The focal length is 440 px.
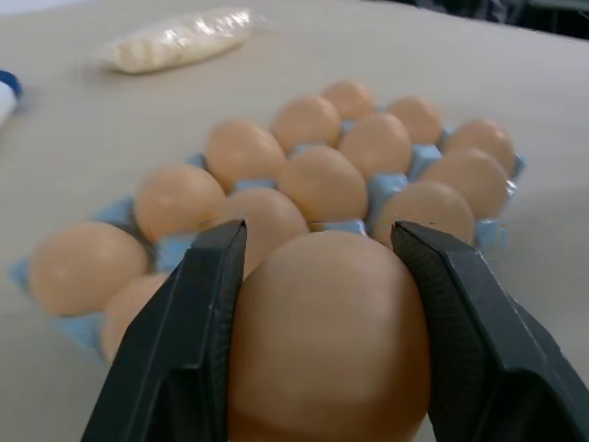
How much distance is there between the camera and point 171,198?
180 mm

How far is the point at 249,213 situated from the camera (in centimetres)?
17.0

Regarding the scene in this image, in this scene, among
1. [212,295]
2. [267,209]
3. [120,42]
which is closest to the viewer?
[212,295]

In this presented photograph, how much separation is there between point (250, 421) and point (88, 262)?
10.6 cm

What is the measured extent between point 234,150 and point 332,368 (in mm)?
165

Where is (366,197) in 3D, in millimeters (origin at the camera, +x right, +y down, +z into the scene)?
(33, -11, 202)

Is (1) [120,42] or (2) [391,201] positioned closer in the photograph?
(2) [391,201]

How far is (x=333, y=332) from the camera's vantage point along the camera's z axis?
2.93 inches

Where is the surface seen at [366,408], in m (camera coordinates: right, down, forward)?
(0.012, 0.030, 0.071)

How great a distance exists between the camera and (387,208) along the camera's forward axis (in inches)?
7.43

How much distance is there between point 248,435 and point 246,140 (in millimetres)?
170

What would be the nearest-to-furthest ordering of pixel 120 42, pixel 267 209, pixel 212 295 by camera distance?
pixel 212 295 → pixel 267 209 → pixel 120 42

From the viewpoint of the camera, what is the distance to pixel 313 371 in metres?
0.072

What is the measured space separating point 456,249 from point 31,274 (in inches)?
5.58

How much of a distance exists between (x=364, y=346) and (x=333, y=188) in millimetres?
121

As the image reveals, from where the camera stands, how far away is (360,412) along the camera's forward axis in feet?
0.232

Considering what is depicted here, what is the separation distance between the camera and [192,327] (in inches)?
2.50

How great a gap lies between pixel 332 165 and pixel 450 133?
0.352ft

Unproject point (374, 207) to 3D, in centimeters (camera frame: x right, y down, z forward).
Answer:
(3.7, -0.6, 20.3)

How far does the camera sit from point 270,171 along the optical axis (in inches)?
8.67

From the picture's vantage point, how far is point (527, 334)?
6.4 centimetres
